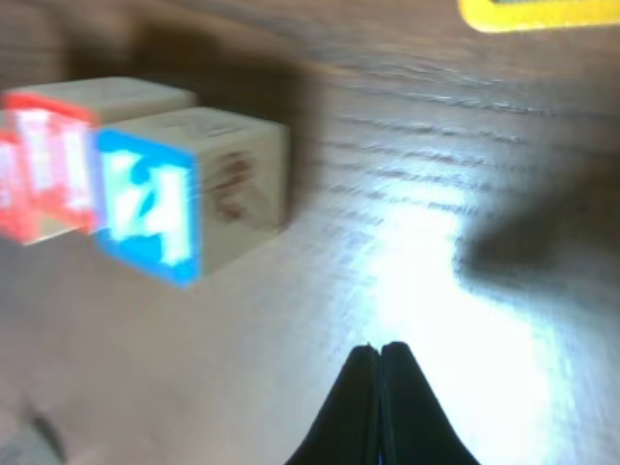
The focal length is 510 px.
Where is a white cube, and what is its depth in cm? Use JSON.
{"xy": [195, 159], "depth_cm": 9.5}
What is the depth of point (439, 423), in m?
0.068
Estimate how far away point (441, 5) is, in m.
0.093
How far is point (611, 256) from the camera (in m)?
0.092
